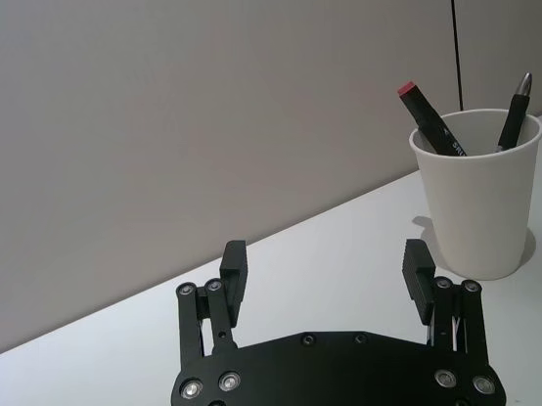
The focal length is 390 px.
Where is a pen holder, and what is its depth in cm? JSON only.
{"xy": [478, 193], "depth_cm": 25.2}
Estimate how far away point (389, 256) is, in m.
0.348
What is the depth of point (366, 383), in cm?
10.3
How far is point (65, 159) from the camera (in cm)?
32.5
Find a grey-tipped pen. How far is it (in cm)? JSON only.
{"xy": [514, 113], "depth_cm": 26.2}
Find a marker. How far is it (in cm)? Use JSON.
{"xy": [430, 119], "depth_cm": 29.1}
